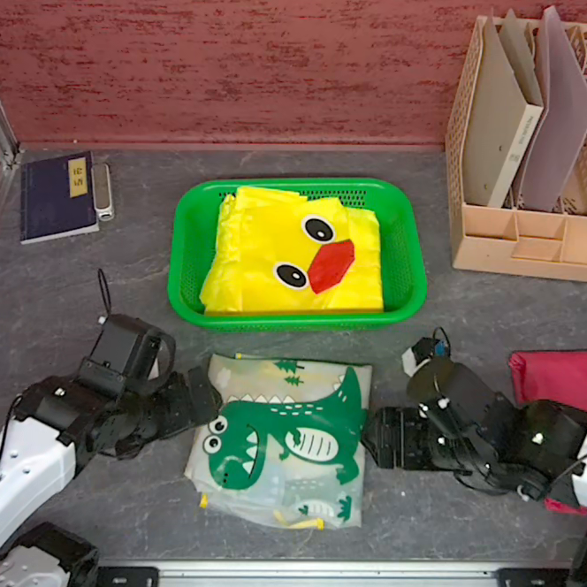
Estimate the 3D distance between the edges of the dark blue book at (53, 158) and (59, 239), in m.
0.18
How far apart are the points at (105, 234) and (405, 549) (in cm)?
67.1
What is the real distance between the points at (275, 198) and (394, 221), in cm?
19.8
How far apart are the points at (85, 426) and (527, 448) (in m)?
0.39
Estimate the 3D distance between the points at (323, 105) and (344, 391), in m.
0.54
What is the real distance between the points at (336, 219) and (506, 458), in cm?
54.0
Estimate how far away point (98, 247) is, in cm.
108.4
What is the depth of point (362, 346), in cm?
97.3
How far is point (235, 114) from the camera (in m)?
1.21
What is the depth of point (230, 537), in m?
0.81
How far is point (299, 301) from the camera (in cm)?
98.0
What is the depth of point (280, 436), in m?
0.84
